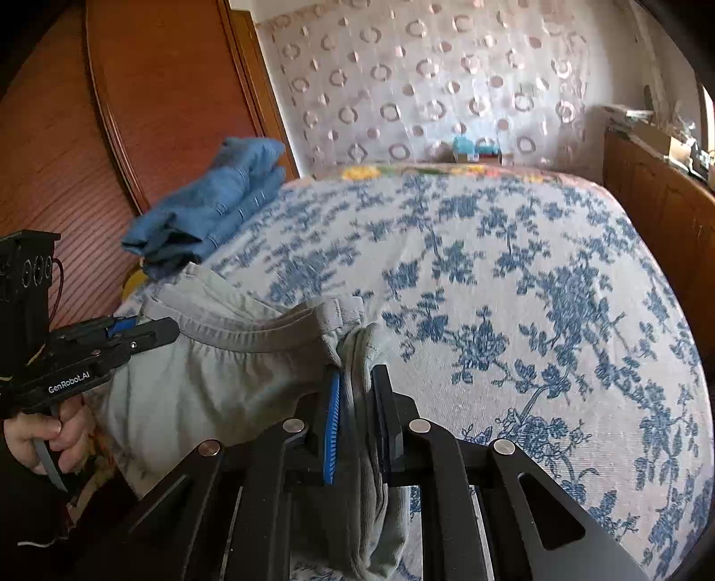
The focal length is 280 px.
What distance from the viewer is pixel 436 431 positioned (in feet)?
0.243

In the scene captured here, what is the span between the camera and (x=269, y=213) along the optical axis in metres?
0.419

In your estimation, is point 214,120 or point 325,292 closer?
point 325,292

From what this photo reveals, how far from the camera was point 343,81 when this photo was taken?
61.03 inches

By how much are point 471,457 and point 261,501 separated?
0.183ft

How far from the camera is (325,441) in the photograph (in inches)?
2.91

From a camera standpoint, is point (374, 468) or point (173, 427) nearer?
point (374, 468)

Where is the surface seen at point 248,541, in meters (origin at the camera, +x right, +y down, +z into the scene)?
(-0.020, 0.044, 0.041)

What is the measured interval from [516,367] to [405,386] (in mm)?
70

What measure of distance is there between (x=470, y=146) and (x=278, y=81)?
154.6cm

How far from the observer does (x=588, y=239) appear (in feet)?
0.711

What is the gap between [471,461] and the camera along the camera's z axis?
6.7 cm

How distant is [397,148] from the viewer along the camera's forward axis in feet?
5.988

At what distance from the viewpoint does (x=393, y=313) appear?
209mm

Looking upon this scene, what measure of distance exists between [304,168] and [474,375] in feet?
8.126

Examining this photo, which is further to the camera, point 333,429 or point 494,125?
point 494,125

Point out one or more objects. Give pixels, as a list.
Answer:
- waistband [250,332]
- wooden headboard [156,88]

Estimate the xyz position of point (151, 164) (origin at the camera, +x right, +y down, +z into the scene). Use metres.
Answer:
(-0.622, -0.469, 0.646)
